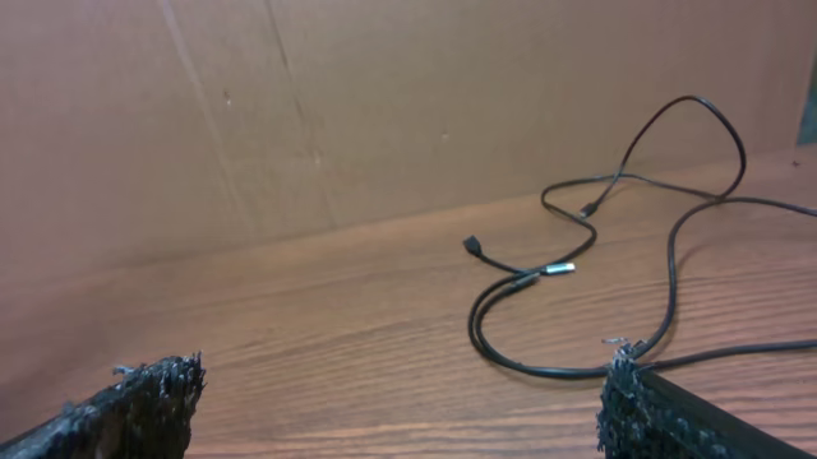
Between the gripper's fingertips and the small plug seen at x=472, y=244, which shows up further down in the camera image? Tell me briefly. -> In the camera image, the gripper's fingertips appear further down.
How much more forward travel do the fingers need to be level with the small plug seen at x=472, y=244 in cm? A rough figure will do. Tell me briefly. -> Approximately 37 centimetres.
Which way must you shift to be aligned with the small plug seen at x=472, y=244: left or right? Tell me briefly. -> The small plug seen at x=472, y=244? right.
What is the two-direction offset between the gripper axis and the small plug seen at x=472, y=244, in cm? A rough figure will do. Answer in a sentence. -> Move 8 centimetres to the right and 15 centimetres down.
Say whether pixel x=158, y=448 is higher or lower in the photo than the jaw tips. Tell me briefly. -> In the photo, pixel x=158, y=448 appears lower than the jaw tips.
